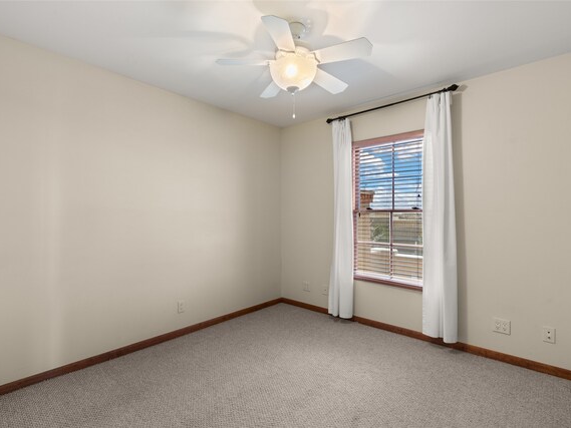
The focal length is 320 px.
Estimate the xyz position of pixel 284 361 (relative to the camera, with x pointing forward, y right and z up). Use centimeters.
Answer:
(277, -1, -128)

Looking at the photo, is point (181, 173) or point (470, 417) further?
point (181, 173)

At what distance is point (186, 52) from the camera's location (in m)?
2.43

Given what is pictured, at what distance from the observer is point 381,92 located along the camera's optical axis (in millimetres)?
3271

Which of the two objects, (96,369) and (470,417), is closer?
(470,417)

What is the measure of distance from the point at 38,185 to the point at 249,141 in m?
2.32

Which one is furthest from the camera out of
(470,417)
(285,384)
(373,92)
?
(373,92)

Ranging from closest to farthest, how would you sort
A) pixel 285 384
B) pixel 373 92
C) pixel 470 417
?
pixel 470 417
pixel 285 384
pixel 373 92

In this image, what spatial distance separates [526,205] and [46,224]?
3.84 meters

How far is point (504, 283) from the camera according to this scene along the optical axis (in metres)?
2.82

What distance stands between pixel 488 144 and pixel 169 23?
9.03ft

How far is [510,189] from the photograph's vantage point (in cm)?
278

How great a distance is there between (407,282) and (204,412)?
2.32 metres

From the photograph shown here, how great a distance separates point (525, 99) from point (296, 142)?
246 centimetres

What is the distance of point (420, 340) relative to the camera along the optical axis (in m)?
3.22

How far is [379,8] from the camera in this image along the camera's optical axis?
1.94m

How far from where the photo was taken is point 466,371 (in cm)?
261

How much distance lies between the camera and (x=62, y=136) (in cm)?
249

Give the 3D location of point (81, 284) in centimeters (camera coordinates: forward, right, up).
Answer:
(259, -168, -58)

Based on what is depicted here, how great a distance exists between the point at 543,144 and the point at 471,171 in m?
0.54

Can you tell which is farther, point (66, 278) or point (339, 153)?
point (339, 153)

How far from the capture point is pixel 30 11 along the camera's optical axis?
196 centimetres

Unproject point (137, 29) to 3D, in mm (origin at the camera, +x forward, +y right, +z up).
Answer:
(2139, -997, 1246)
